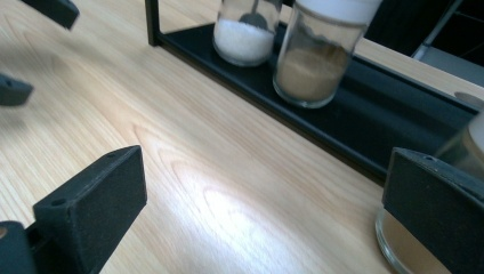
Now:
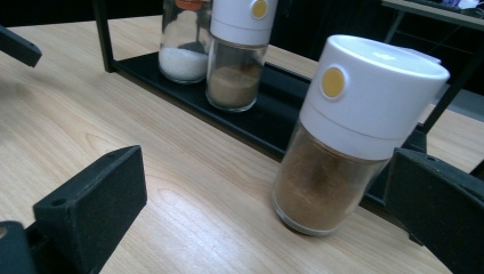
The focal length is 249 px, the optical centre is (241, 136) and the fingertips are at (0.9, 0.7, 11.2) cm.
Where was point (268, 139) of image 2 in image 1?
[356, 148]
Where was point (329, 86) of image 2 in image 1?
out of view
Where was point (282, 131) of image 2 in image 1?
[374, 139]
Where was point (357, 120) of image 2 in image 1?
out of view
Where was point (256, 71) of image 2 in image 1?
[342, 58]
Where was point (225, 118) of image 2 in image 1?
[299, 114]
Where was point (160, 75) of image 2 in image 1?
[213, 54]
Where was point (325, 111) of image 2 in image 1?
out of view
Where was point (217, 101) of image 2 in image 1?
[288, 91]
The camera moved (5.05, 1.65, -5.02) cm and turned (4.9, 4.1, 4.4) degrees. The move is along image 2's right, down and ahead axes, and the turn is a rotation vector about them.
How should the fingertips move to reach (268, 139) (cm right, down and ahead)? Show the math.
Match in image 1: (356, 148)
Lens distortion: small
Corrected for the turn = (356, 148) rotated by (-4.9, -4.1, -4.4) degrees = (337, 161)
Parallax in x = 337 − 268 = 69 px
Pixels from centre = 337 − 241 = 96 px
Depth = (focal length × move right − pixels from centre × move ahead) / parallax = (249 × 5.05 − 96 × (-5.02)) / 69 = (1257.45 − (-481.92)) / 69 = 1739.37 / 69 = 25.2 cm
Right of the camera = (x − centre x) × depth / focal length = (268 − 241) × 25.2 / 249 = 2.7 cm
Down from the camera = (y − centre y) × depth / focal length = (139 − 136) × 25.2 / 249 = 0.3 cm
From the fingertips = (right, down, depth) − fingertips = (2.7, 0.3, 25.2) − (0.9, 0.7, 11.2) = (1.8, -0.4, 14.0) cm
Would closing now pinch that exact spot? no
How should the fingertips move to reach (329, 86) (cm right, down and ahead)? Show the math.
Match in image 1: out of view, so can't triangulate
Estimated depth ≈ 12.4 cm
Right of the camera = (x − centre x) × depth / focal length = (329 − 241) × 12.4 / 249 = 4.4 cm
Down from the camera = (y − centre y) × depth / focal length = (86 − 136) × 12.4 / 249 = -2.5 cm
From the fingertips = (right, down, depth) − fingertips = (4.4, -2.5, 12.4) − (0.9, 0.7, 11.2) = (3.5, -3.2, 1.2) cm
Would closing now pinch that exact spot? no
